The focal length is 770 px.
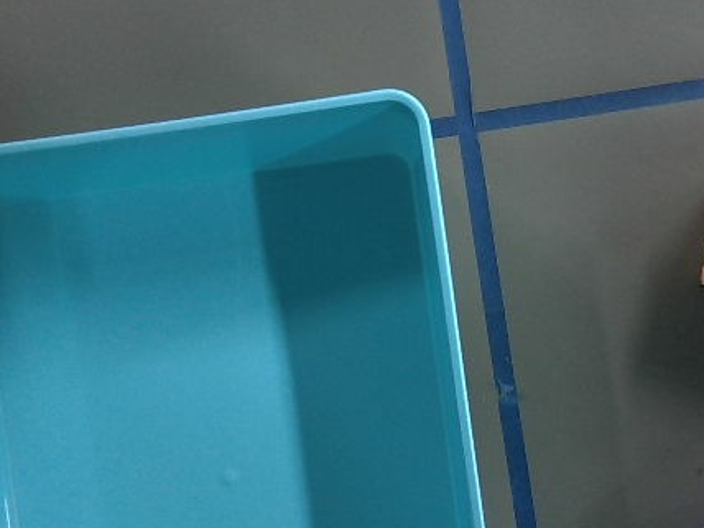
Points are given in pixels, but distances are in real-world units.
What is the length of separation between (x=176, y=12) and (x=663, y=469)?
1.087 ft

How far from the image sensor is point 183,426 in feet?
1.282

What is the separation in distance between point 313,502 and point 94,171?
18.8 centimetres

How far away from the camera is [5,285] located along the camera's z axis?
39.9 cm

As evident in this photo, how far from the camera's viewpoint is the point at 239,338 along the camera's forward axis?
0.387m

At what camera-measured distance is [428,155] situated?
0.278 metres

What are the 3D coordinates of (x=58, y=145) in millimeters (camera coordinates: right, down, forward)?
(-107, -44, 292)

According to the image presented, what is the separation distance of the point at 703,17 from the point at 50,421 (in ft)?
1.250

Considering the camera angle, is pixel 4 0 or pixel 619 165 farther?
pixel 4 0

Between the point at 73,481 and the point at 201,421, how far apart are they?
2.79 inches

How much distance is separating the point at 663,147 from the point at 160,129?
9.29 inches

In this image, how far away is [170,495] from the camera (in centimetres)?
39.2

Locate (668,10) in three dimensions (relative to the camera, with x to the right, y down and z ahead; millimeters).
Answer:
(156, -125, 362)

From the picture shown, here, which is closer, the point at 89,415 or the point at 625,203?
the point at 625,203

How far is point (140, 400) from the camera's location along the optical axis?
39.3 cm

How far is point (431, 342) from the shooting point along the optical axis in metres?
0.377

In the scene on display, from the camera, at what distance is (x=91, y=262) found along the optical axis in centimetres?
39.4

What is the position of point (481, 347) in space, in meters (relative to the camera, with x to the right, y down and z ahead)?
(0.064, 0.042, 0.377)

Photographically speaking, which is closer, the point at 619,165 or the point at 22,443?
the point at 619,165

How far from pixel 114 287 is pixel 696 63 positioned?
12.15 inches

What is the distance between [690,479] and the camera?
367 millimetres
